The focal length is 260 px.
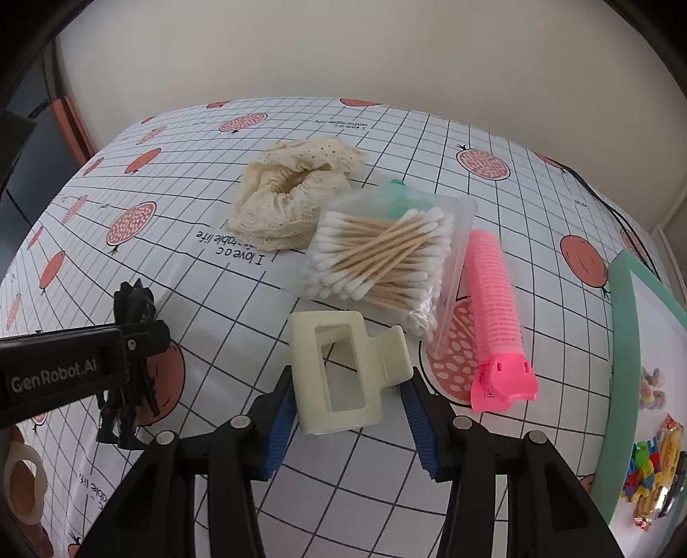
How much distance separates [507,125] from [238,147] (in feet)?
1.348

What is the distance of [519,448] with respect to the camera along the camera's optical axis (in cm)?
6.2

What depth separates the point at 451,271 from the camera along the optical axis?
5.05 inches

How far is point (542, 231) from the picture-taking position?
181mm

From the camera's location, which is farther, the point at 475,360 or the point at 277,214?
the point at 277,214

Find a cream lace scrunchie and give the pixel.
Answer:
[292,198]

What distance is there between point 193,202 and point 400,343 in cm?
21.7

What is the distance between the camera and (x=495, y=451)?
0.207ft

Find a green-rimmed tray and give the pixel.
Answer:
[620,343]

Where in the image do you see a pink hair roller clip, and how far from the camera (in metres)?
[493,309], 0.118 metres

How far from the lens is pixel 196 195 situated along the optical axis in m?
0.204

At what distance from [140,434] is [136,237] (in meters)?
0.176

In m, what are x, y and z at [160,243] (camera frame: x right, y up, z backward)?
(-0.155, 0.049, -0.176)

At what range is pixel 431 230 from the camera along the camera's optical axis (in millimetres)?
124

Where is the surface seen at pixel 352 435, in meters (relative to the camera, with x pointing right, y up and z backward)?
(0.002, -0.063, -0.113)

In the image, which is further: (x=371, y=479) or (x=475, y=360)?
(x=475, y=360)

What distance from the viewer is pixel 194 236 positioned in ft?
0.583

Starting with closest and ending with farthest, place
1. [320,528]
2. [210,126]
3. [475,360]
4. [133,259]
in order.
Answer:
[320,528]
[475,360]
[133,259]
[210,126]

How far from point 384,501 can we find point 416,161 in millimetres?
263

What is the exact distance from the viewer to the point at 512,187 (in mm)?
210
